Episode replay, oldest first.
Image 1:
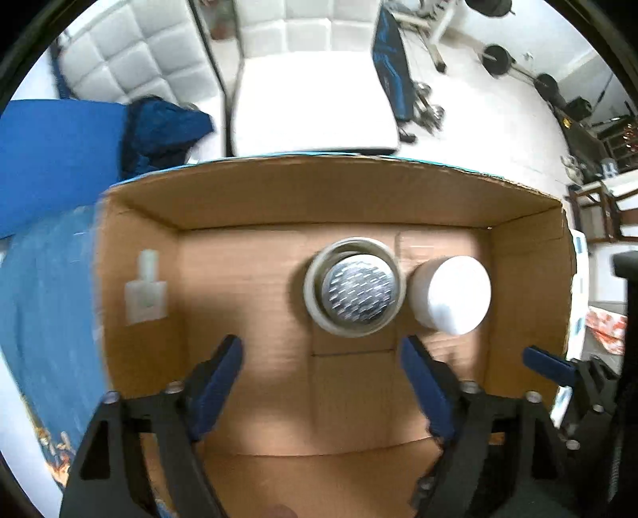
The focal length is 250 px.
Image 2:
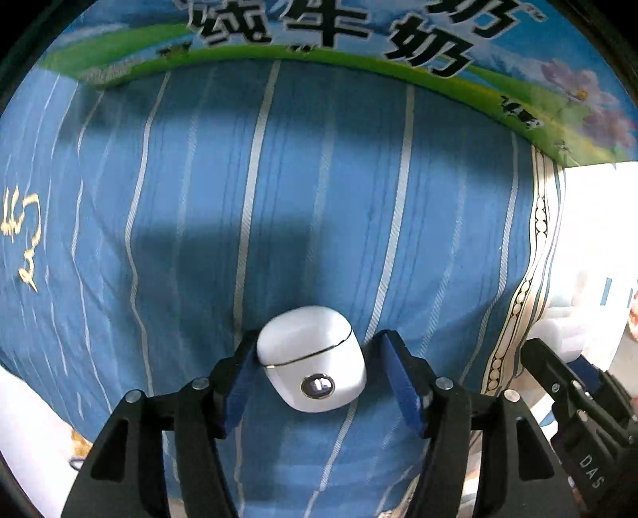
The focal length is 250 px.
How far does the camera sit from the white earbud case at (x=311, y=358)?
0.093 metres.
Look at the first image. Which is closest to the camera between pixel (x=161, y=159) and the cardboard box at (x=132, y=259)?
The cardboard box at (x=132, y=259).
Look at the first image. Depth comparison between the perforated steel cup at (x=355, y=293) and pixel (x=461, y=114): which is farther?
Pixel (x=461, y=114).
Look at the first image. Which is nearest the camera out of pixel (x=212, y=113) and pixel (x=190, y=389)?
Pixel (x=190, y=389).
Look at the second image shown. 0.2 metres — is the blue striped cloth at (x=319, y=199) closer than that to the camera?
Yep.
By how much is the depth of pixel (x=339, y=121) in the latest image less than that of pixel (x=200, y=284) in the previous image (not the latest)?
0.123 metres.
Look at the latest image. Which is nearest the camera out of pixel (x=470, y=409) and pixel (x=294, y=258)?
Pixel (x=470, y=409).
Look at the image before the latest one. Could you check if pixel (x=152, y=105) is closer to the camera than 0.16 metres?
Nope.
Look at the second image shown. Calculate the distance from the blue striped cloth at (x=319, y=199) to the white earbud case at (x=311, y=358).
0.061 metres.
